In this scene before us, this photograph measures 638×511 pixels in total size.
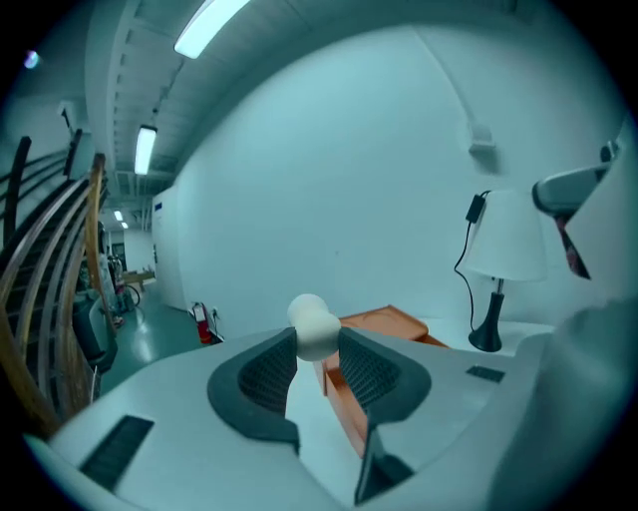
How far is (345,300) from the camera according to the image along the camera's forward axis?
1.847 feet

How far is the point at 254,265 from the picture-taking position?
0.81 metres

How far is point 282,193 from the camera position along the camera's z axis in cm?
66.4

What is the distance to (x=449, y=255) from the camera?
0.38m

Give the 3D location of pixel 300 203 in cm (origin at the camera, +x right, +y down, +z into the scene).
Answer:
(-8.3, -22.6, 62.1)

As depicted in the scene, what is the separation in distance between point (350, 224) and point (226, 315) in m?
1.19

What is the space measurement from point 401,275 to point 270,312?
0.68 meters

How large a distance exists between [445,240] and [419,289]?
6.99 inches

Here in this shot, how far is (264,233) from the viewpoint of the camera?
2.444 feet

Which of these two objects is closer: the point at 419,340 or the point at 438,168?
the point at 419,340

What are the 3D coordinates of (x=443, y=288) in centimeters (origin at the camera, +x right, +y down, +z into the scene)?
(39.0, 10.5, 39.4)

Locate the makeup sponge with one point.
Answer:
(313,321)

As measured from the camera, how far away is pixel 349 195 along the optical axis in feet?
1.69

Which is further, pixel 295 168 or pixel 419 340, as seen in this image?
pixel 295 168

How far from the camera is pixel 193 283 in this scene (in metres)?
1.43

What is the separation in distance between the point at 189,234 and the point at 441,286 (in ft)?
6.85

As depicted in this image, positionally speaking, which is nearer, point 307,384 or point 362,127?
point 307,384

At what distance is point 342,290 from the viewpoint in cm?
56.7
